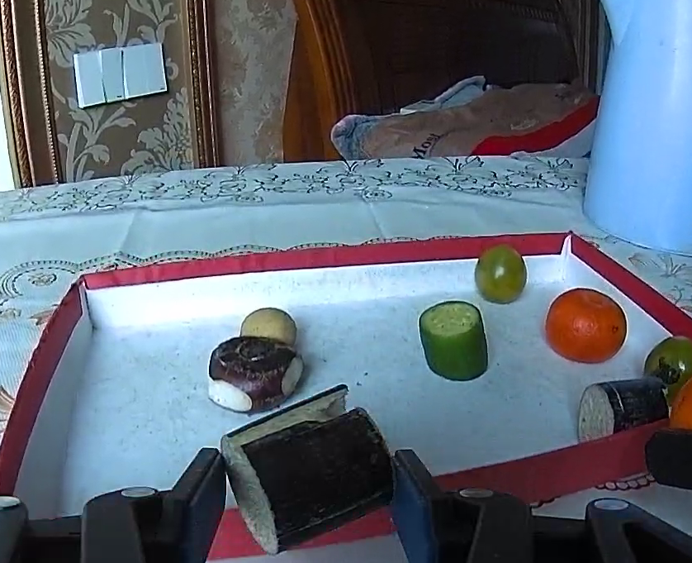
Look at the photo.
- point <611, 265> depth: 36.0 centimeters.
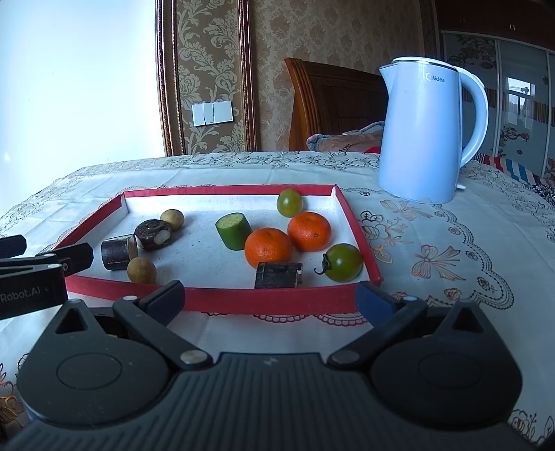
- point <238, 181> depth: 46.5 centimeters.
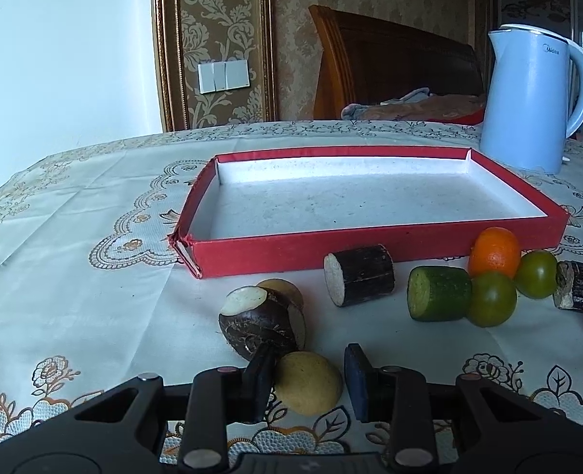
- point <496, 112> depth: 48.7 centimeters.
